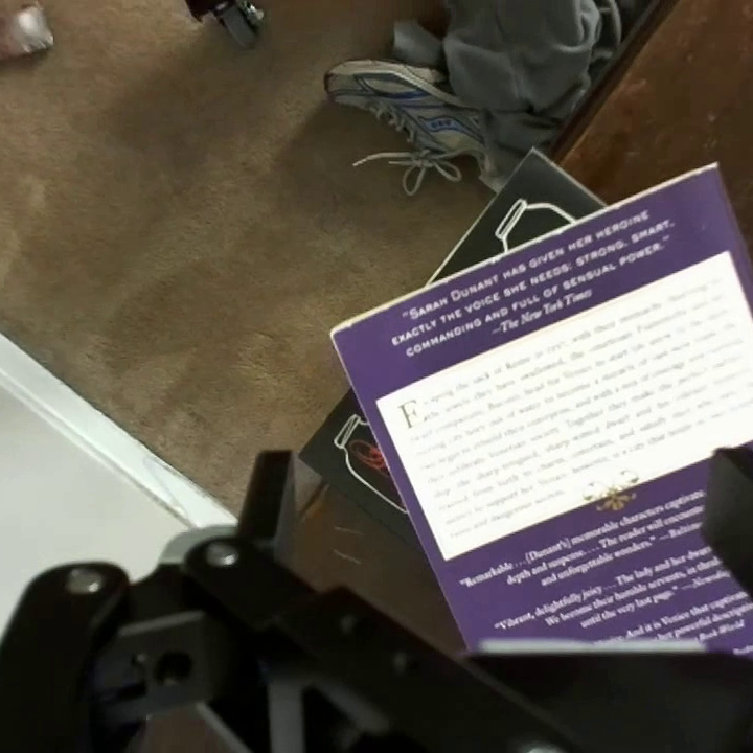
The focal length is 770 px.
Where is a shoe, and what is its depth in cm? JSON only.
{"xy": [394, 90], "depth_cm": 97.6}
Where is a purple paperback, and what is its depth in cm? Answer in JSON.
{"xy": [557, 374], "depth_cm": 28.4}
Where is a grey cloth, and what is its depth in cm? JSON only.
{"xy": [525, 48], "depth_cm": 88.3}
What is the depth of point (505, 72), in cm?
90.4
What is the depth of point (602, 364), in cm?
28.1
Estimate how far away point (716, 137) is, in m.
0.289
